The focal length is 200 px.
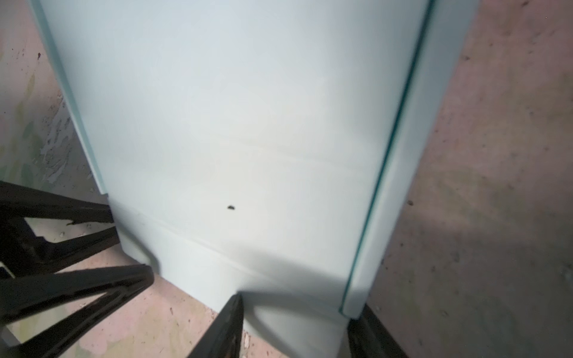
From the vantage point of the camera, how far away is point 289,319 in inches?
3.42

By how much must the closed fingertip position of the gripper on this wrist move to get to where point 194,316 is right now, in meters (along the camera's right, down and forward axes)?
(-0.065, 0.031, 0.042)

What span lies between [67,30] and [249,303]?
126 mm

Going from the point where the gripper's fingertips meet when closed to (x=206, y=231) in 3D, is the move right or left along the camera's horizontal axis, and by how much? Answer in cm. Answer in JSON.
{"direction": "left", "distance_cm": 3.5}

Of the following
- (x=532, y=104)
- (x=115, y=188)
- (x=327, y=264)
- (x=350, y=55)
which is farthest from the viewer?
(x=115, y=188)

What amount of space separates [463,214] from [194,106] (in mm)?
119

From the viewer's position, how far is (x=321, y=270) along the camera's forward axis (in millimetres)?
69

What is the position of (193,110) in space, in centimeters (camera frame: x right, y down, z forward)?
(-3.2, -2.3, 6.5)

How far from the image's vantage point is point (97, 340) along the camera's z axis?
167 millimetres

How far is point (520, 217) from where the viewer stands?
8.6 cm

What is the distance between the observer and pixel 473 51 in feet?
0.317

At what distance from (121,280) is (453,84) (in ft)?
0.620

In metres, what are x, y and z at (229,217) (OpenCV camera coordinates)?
(-0.023, 0.011, 0.076)

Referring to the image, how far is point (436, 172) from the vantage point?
0.097m

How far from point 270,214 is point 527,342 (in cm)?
11.5

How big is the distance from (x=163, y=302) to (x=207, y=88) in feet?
0.501

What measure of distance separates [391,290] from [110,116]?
0.148 meters

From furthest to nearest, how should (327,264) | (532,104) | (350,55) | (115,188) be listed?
(115,188)
(532,104)
(327,264)
(350,55)

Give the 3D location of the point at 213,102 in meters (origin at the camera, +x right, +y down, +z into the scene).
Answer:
(-0.023, -0.024, 0.061)

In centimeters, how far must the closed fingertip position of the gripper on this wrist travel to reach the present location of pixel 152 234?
8.1

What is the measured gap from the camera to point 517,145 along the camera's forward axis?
0.289ft

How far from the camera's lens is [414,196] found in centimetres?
9.9

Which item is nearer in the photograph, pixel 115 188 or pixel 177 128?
pixel 177 128

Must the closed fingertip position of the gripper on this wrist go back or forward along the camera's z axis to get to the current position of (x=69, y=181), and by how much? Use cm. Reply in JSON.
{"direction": "forward", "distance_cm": 10.5}

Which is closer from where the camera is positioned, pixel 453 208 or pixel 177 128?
pixel 177 128

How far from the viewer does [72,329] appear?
0.100 meters

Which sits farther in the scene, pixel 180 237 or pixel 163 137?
pixel 180 237
